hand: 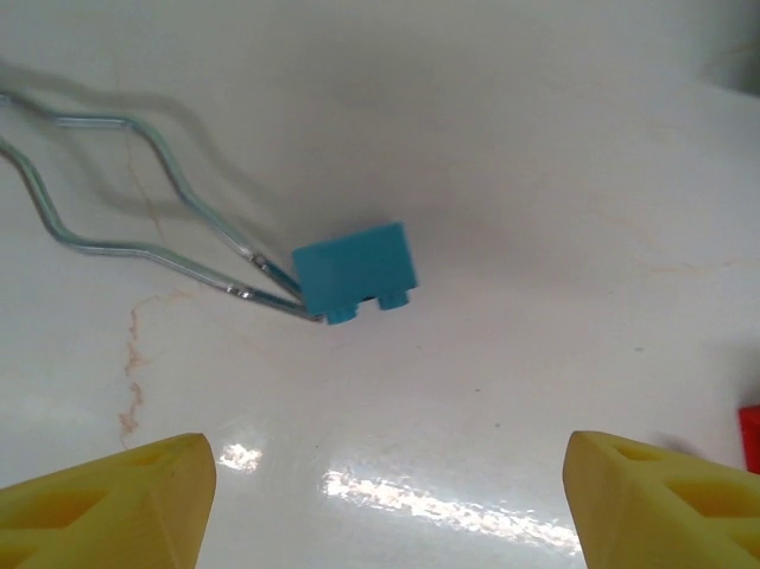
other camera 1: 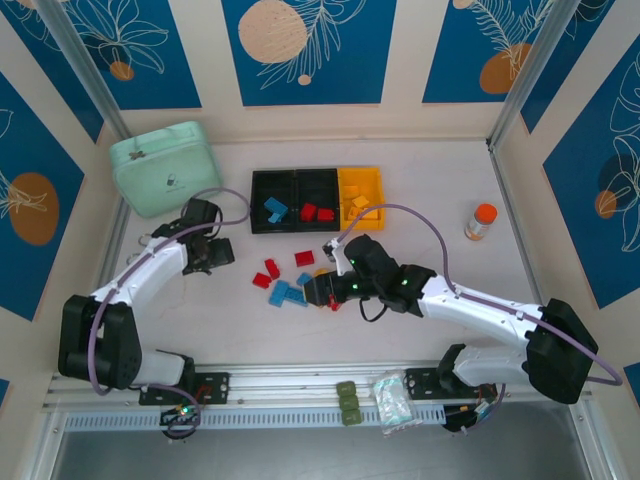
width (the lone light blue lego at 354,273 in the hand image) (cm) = 1.9
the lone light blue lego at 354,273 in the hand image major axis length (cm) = 3.1
